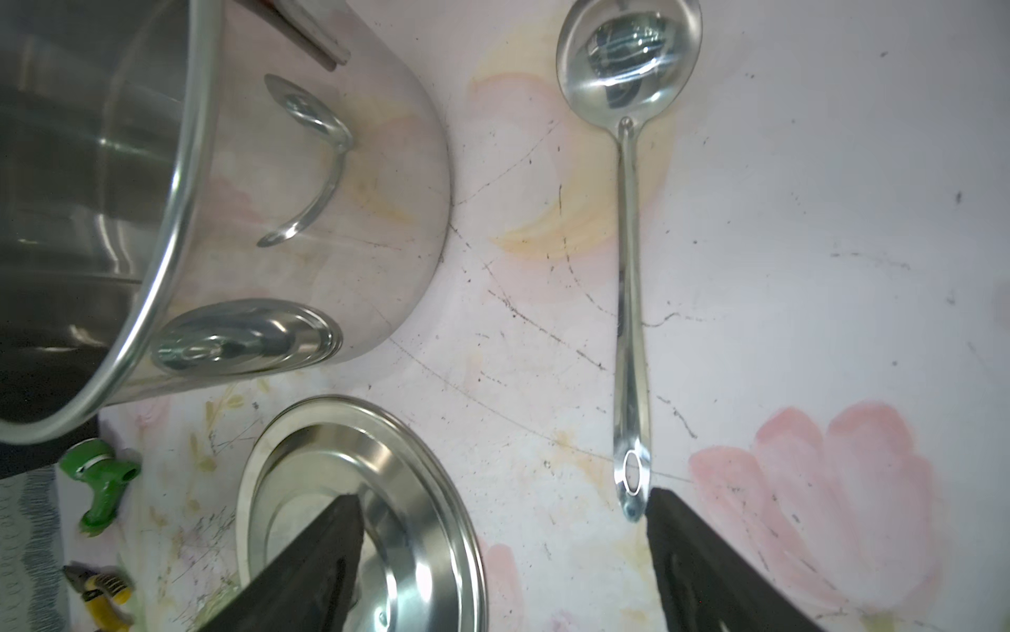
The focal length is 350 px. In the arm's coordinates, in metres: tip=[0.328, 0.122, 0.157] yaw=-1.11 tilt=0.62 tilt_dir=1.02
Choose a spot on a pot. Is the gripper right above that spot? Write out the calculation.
Pot: pixel (226, 169)
Going straight down, the gripper lands at: (580, 404)
Error right in the picture ≈ -0.088 m
Error up in the picture ≈ 0.093 m
Picture right, in the arm's axes = (cos(yaw), sin(yaw)) = (cos(-1.11), sin(-1.11)) = (0.445, -0.896)
Picture up, in the arm's axes = (-sin(yaw), cos(yaw)) = (0.896, 0.445)
Move = error right × picture right + error up × picture up = -0.088 × (0.445, -0.896) + 0.093 × (0.896, 0.445) = (0.044, 0.120) m
Target = tip + move = (0.328, 0.122) + (0.044, 0.120) = (0.372, 0.242) m
Distance to move = √(0.044² + 0.120²) = 0.128 m
Lined up (within 0.02 m)? 0.128 ≥ 0.02, so no
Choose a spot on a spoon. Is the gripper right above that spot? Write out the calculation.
Spoon: pixel (629, 45)
Going straight down, the gripper lands at: (580, 404)
Error right in the picture ≈ 0.033 m
Error up in the picture ≈ 0.181 m
Picture right, in the arm's axes = (cos(yaw), sin(yaw)) = (cos(-1.11), sin(-1.11)) = (0.445, -0.896)
Picture up, in the arm's axes = (-sin(yaw), cos(yaw)) = (0.896, 0.445)
Move = error right × picture right + error up × picture up = 0.033 × (0.445, -0.896) + 0.181 × (0.896, 0.445) = (0.177, 0.051) m
Target = tip + move = (0.328, 0.122) + (0.177, 0.051) = (0.505, 0.173) m
Distance to move = √(0.177² + 0.051²) = 0.184 m
Lined up (within 0.02 m)? 0.184 ≥ 0.02, so no
